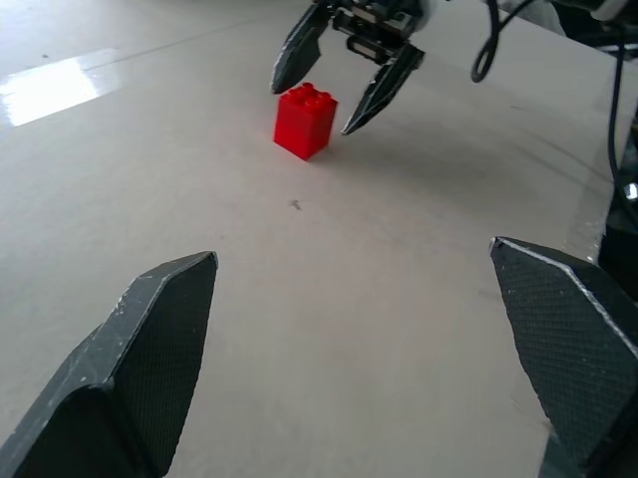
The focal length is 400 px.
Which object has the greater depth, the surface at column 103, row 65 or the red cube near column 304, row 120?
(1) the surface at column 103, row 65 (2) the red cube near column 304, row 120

(1)

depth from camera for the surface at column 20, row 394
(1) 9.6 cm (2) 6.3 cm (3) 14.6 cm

(3)

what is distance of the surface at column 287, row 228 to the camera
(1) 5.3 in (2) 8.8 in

(2)

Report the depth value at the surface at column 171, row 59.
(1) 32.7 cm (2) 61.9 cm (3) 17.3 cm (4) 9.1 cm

(1)

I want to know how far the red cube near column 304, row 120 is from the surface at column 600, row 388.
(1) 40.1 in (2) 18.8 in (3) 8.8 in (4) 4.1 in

(3)

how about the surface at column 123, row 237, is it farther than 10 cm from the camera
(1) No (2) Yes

(2)

